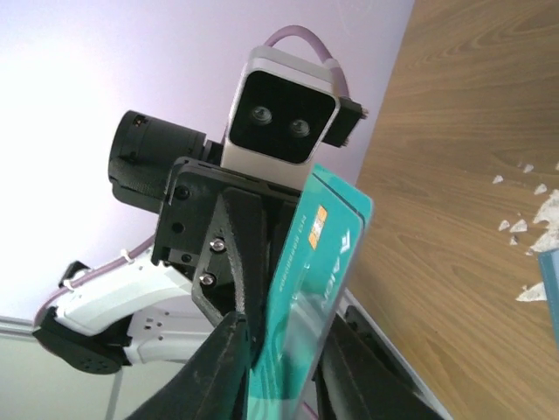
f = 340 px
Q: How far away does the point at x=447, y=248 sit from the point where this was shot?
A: 15.9in
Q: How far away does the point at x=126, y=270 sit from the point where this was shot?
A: 13.7in
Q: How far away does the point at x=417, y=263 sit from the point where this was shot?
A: 17.8in
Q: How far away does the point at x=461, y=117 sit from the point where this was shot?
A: 17.2in
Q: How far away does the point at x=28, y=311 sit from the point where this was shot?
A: 27.1in
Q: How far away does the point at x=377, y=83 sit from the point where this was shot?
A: 28.0in
